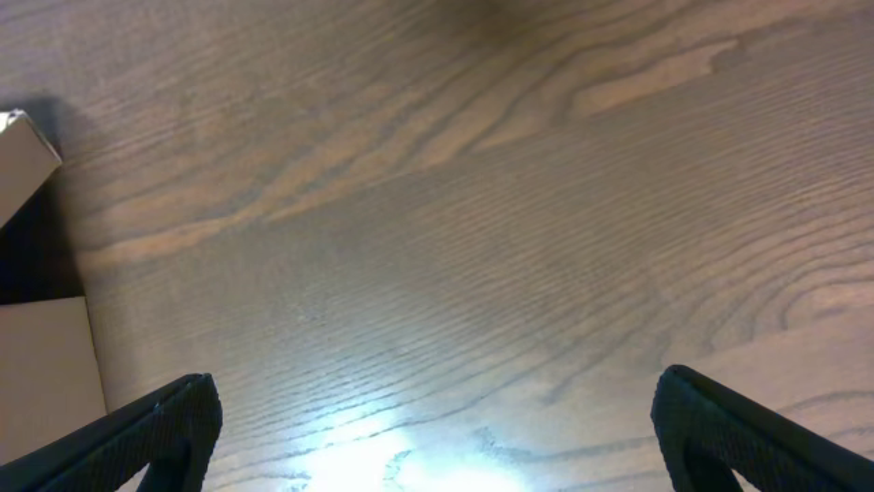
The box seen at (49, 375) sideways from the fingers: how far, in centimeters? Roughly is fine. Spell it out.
Twenty-four centimetres to the left.

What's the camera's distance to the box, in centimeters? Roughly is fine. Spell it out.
Twenty-eight centimetres.

